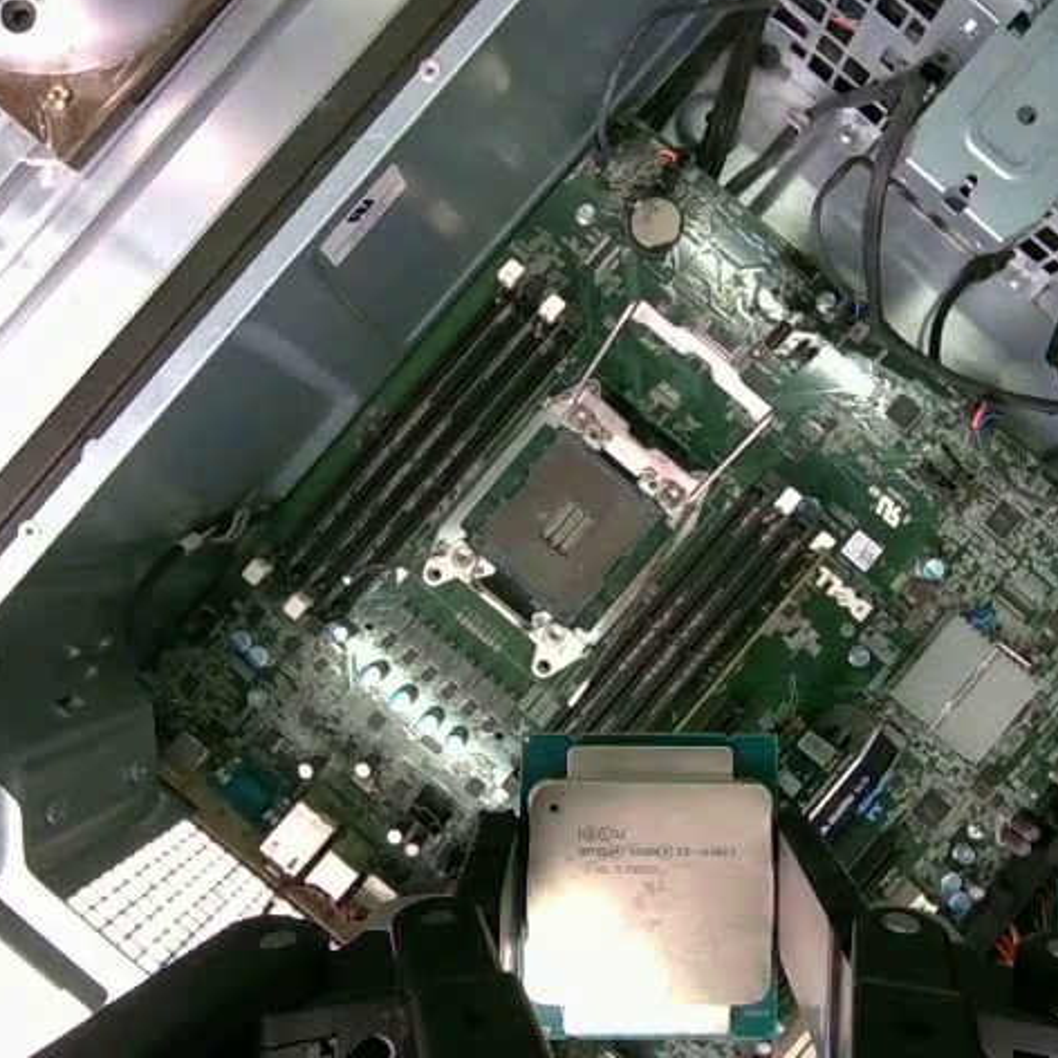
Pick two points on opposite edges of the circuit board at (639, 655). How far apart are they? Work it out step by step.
Physical span ≈ 30.0 cm
Edge pixels: (358, 417), (941, 912)
Span in the image = √((941 - 358)² + (912 - 417)²) = 765 px
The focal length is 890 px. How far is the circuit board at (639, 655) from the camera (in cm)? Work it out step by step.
Distance = focal length × physical span / span in the image = 890 × 30.0 / 765 = 34.9 cm
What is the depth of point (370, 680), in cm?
33.9
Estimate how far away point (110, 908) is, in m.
0.24
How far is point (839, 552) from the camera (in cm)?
35.0
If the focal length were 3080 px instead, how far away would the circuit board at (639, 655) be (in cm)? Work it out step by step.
Distance = focal length × physical span / span in the image = 3080 × 30.0 / 765 = 120.8 cm
